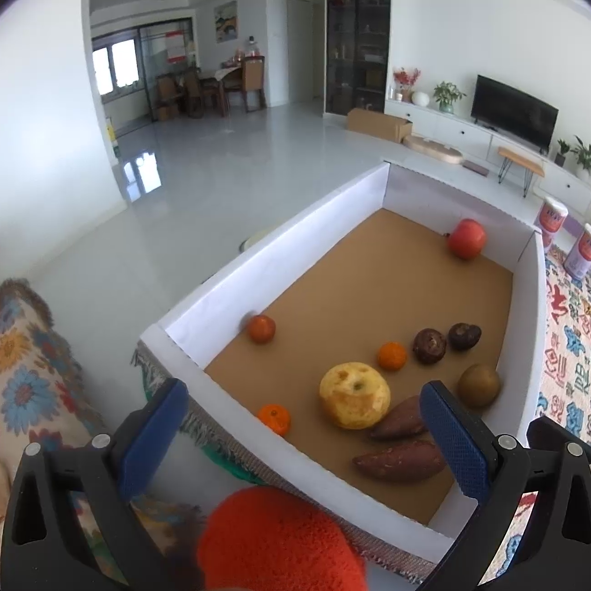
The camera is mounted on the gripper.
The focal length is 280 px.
Is the yellow apple at (354, 394)'s width under 2 inches? no
Depth-wise, the yellow apple at (354, 394) or the white-walled box: which comes first? yellow apple
Which of the red apple at (466, 239) and the brown kiwi-like fruit is at the greater distance from the camera? red apple
